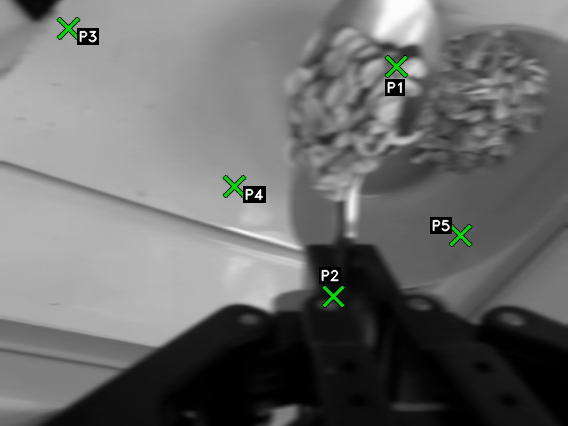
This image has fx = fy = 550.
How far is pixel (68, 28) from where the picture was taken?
Maybe 0.186 m.

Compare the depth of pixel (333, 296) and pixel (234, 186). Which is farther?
pixel (234, 186)

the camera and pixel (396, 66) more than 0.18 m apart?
no

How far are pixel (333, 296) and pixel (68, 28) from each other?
Roughly 0.131 m.

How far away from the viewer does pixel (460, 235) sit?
0.261 m from the camera.

